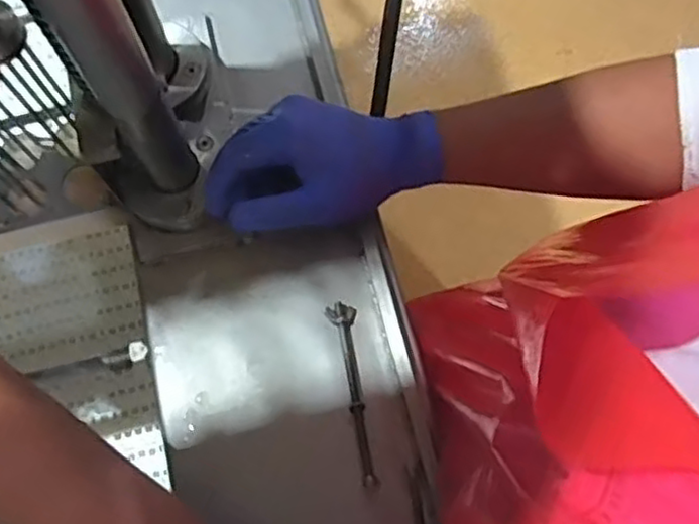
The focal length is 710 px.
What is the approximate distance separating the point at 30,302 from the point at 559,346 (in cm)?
55.7

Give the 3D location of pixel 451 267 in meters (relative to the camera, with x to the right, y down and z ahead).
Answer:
(0.214, 0.012, 1.505)

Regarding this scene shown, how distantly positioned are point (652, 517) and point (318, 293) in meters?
0.316

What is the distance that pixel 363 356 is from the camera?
49.5cm

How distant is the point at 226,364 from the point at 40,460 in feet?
0.468

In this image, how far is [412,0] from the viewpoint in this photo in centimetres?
174.3

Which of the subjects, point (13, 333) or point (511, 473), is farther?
point (13, 333)

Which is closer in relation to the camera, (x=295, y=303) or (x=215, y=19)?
(x=295, y=303)

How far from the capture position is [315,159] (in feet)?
1.531

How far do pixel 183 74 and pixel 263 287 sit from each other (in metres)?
0.177

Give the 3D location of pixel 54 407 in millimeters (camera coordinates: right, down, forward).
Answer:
(-173, 85, 413)

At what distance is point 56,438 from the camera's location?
399mm

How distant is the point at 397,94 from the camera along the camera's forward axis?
1643 mm

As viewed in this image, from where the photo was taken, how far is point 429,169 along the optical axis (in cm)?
49.3

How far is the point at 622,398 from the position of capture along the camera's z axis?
244mm

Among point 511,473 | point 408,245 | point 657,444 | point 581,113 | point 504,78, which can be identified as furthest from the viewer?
point 504,78

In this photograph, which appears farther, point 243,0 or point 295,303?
point 243,0

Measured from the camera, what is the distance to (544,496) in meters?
0.259

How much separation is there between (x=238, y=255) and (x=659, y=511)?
1.172 ft

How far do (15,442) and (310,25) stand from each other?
1.226 feet

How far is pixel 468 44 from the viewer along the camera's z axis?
172.0 cm

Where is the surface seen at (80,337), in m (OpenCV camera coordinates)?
(-0.250, 0.070, 0.656)

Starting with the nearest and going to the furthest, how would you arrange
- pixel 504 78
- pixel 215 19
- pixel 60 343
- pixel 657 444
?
1. pixel 657 444
2. pixel 215 19
3. pixel 60 343
4. pixel 504 78
